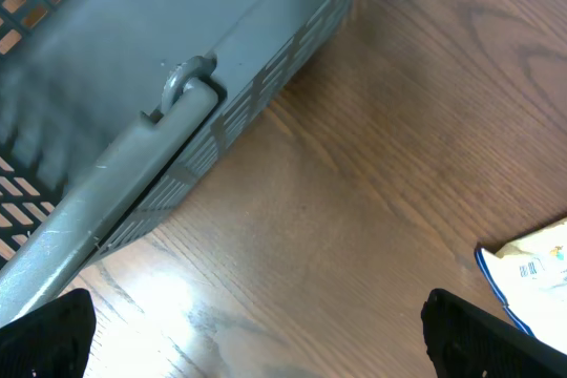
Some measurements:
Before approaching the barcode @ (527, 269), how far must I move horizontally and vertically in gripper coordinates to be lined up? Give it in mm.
Right 275 mm, down 149 mm

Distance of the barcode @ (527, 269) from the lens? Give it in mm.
339 mm

